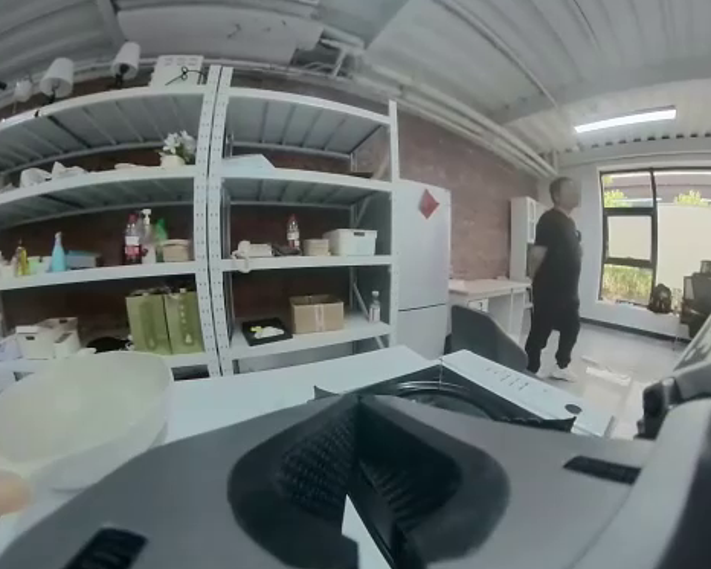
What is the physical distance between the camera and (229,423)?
1.012 feet

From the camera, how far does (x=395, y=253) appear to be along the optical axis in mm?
1350

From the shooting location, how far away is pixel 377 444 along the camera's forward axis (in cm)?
9.4

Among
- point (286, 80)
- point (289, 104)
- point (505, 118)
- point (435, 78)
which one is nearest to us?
point (289, 104)

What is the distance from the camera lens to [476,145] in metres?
2.608

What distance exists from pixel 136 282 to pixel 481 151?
391.1 cm

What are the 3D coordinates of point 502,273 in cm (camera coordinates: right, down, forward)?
(221.7, -16.2, 314.8)

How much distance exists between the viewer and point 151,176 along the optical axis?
747mm

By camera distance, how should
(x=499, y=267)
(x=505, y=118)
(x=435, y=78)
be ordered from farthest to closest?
1. (x=499, y=267)
2. (x=505, y=118)
3. (x=435, y=78)

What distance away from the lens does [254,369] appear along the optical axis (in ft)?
5.282

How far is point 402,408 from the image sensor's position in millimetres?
95

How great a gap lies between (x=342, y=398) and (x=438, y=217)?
1.647 metres

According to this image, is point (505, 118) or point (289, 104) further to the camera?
point (505, 118)

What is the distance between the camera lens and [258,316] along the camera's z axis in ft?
5.383

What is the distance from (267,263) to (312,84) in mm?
1729

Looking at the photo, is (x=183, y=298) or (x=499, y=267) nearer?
(x=183, y=298)

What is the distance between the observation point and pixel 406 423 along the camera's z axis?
8.2 cm

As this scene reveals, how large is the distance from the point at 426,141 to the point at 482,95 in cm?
97.4

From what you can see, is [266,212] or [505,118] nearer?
[266,212]

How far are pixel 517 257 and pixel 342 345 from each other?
2914 millimetres

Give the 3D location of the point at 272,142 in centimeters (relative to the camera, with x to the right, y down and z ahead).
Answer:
(-60.4, -104.0, 147.7)

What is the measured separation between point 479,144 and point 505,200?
94.2cm

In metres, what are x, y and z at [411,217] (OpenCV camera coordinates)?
(0.361, -0.436, 1.443)
